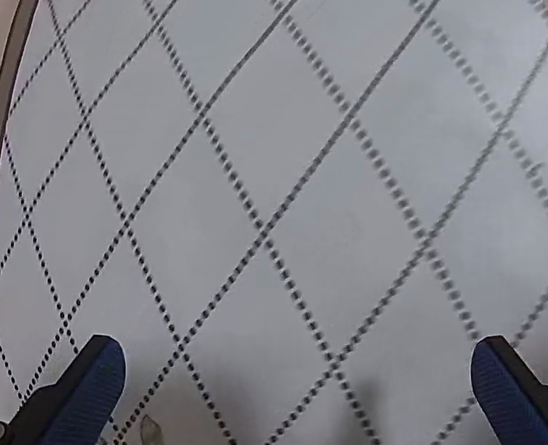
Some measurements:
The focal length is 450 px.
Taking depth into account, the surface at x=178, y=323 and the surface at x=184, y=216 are 4.9 cm apart.
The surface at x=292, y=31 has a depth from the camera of 19.9 cm.
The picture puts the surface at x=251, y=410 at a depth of 18.5 cm.
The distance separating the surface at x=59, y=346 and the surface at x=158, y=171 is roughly 10.7 cm.
